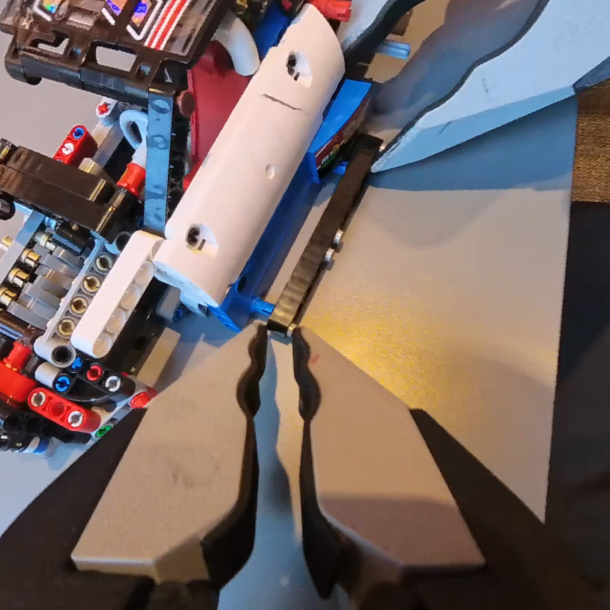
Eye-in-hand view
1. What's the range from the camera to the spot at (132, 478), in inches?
roughly 2.8 in
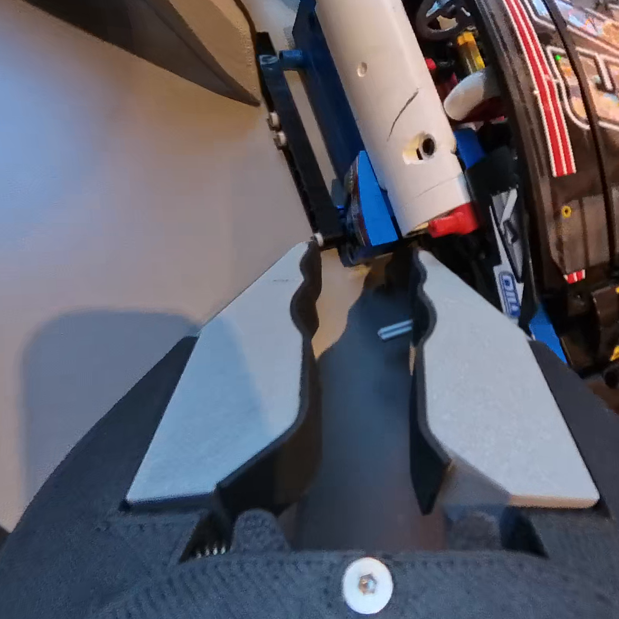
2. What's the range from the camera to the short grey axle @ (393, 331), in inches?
roughly 5.4 in
